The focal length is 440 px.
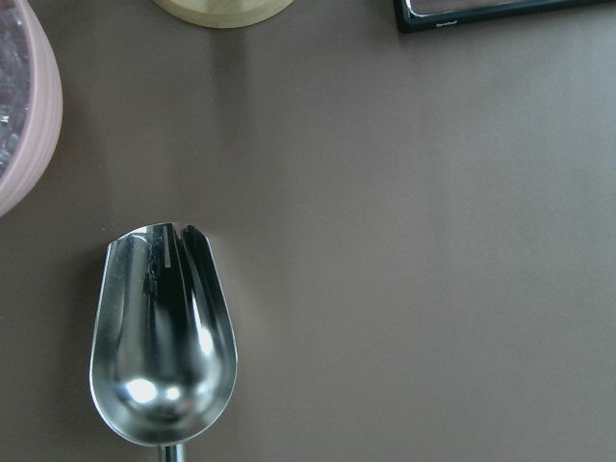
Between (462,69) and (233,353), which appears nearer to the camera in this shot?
(233,353)

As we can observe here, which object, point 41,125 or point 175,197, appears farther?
point 175,197

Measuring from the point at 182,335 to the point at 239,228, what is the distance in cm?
8.7

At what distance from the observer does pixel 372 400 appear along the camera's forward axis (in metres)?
0.342

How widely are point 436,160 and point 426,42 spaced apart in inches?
3.53

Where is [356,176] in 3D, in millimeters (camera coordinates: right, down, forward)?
(36, -40, 339)

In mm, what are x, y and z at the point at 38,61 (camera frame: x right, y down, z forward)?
(-144, -90, 237)

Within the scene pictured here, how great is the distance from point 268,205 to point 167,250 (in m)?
0.080

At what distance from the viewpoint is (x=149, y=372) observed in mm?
313

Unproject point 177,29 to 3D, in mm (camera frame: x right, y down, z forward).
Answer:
(-98, -148, 329)

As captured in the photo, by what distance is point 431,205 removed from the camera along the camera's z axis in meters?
0.342

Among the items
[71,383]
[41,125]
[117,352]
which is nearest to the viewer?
[41,125]

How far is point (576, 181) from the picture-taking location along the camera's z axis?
0.347 metres

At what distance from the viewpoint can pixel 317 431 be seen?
1.118 feet

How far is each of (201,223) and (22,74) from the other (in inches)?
5.74

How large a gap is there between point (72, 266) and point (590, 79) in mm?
421

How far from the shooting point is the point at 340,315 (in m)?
0.340

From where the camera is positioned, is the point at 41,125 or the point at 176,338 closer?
the point at 41,125

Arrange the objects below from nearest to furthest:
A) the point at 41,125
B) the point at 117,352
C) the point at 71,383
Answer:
the point at 41,125 → the point at 117,352 → the point at 71,383

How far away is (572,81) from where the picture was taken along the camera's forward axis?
346 mm

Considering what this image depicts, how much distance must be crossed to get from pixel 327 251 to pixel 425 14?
7.45 inches

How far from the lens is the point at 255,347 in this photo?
1.106 ft

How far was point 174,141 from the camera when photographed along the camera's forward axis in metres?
0.331
